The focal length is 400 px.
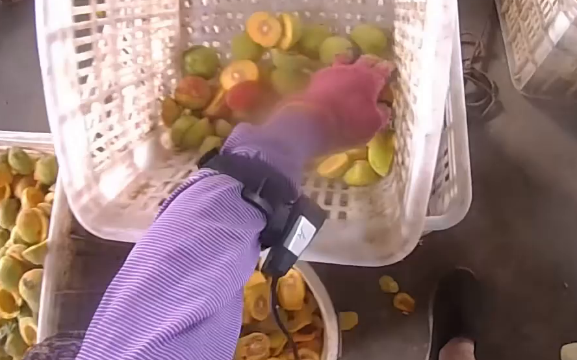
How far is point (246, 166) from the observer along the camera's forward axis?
11.46 inches

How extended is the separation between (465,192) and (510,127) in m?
0.42

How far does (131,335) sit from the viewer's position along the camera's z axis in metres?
0.19

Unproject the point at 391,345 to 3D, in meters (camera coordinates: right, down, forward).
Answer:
(0.180, 0.294, 0.651)

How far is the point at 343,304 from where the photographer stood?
2.233 feet

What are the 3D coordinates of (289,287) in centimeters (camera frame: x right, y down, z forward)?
(0.0, 13.0, 47.0)

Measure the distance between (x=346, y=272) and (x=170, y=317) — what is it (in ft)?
1.68

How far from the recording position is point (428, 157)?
297mm

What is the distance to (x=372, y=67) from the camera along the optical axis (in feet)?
1.35

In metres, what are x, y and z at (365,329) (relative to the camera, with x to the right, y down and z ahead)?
(0.135, 0.267, 0.668)

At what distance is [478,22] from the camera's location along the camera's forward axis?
76.9 centimetres

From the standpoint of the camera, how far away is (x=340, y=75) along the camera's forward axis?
391mm

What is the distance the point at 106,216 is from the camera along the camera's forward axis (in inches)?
15.56

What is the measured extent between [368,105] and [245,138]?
0.442 ft

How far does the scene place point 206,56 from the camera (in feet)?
1.84
